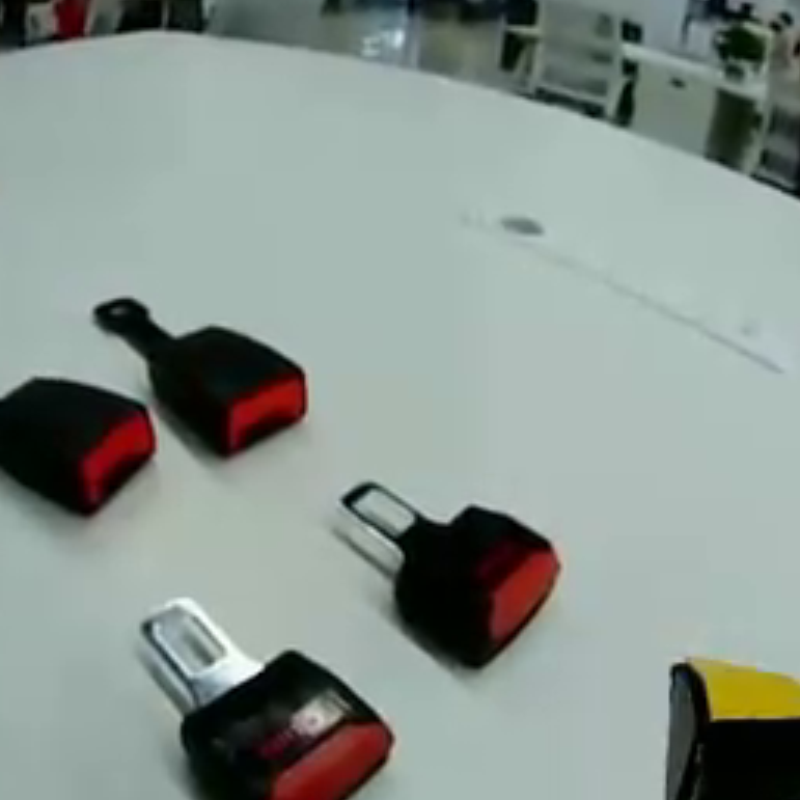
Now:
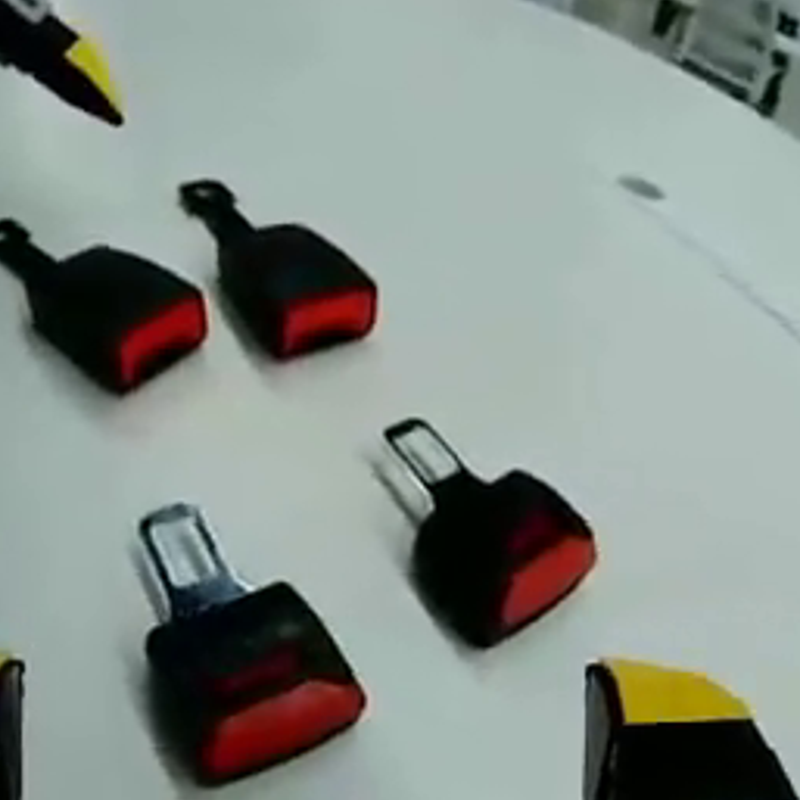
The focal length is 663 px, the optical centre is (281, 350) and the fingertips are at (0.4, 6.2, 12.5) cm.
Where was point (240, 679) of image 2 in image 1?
[275, 744]
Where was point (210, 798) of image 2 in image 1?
out of view
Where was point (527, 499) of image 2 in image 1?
[486, 530]
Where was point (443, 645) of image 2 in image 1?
[442, 673]
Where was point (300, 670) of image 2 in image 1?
[328, 722]
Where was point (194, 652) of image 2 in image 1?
[225, 731]
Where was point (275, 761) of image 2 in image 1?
out of view
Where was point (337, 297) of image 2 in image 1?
[271, 388]
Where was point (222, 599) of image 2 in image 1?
[237, 679]
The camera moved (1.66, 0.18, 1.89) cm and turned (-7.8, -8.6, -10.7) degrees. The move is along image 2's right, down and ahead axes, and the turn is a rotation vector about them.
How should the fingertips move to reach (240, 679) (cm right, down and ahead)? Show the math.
Same point in image 1: (275, 744)
Lens distortion: too large to triangulate
Estimated depth ≈ 15.6 cm
Right of the camera ≈ -1.1 cm
Down from the camera ≈ 8.5 cm
Offset = (right, down, depth) − fingertips = (-1.1, 8.5, 15.6) − (0.4, 6.2, 12.5) = (-1.5, 2.3, 3.1) cm
Between the fingers? no
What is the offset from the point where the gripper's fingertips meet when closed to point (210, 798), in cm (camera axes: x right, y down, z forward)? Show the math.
Same point in image 1: out of view, so can't triangulate
Estimated depth ≈ 15.3 cm
Right of the camera ≈ -2.0 cm
Down from the camera ≈ 12.5 cm
Offset = (right, down, depth) − fingertips = (-2.0, 12.5, 15.3) − (0.4, 6.2, 12.5) = (-2.4, 6.3, 2.8) cm
Between the fingers? no
